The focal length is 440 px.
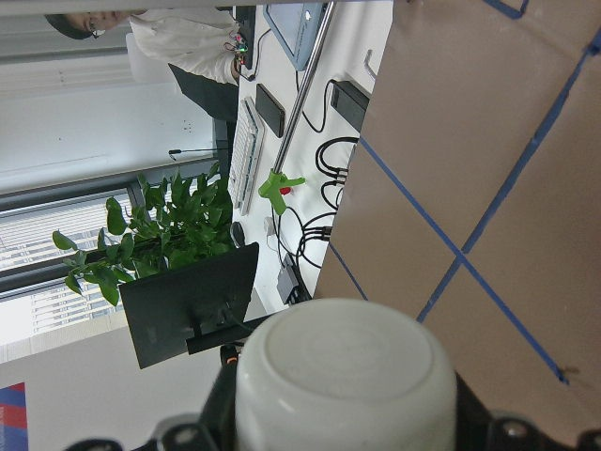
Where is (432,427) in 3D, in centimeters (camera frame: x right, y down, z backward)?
(3.0, 4.7, -10.2)

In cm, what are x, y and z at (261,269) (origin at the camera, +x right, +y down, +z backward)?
(-14.0, 14.9, -149.7)

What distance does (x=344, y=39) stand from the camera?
75.7 cm

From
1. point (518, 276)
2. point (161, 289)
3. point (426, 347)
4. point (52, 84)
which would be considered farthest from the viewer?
point (52, 84)

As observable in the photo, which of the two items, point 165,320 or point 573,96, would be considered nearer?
point 573,96

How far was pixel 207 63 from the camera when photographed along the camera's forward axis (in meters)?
1.57

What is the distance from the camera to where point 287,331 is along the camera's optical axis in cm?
12.4

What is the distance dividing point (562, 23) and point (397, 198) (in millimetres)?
294

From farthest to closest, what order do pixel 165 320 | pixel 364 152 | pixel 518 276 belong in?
pixel 165 320
pixel 364 152
pixel 518 276

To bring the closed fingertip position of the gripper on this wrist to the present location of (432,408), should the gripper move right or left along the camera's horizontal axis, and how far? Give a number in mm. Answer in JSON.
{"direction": "right", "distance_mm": 19}

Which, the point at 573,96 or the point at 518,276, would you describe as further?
the point at 518,276

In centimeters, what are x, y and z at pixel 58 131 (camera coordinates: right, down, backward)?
(-189.8, -73.6, -339.4)

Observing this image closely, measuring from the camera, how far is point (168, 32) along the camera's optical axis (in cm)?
140.5

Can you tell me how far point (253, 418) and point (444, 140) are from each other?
455mm

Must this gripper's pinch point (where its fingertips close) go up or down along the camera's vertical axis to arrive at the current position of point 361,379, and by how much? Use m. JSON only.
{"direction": "up", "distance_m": 0.020}

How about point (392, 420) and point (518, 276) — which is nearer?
point (392, 420)

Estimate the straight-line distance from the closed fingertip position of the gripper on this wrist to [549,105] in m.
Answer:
0.34

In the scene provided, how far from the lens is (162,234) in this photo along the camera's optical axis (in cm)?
298.5

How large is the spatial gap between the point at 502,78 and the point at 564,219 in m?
0.14

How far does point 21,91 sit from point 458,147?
11.536 ft

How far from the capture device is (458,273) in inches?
20.88

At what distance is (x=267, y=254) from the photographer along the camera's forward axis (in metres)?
1.41

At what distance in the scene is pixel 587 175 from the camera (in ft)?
1.19

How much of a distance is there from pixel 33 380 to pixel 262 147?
2.03 metres

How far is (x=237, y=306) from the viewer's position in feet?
3.88

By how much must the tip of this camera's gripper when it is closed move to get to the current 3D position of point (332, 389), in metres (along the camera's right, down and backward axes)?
(-0.005, -0.019, 0.057)
